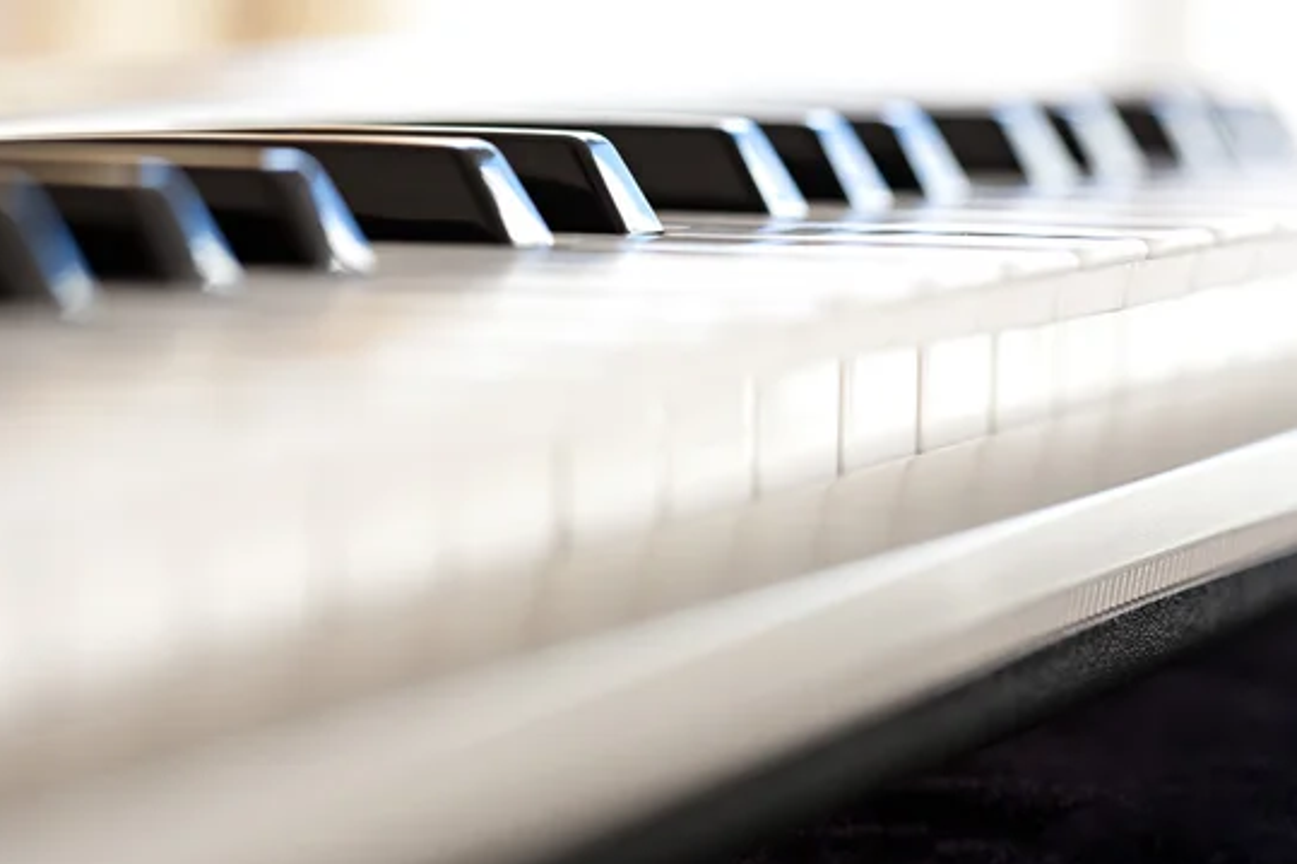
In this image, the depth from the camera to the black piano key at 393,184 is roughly 64 cm.
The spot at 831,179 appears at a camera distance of 78 cm.
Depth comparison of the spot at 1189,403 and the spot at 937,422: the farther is the spot at 1189,403.
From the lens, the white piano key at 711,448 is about 53 cm away.
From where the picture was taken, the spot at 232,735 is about 45 cm away.
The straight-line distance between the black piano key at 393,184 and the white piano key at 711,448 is 12 cm.
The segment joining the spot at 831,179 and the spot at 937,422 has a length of 18 cm.
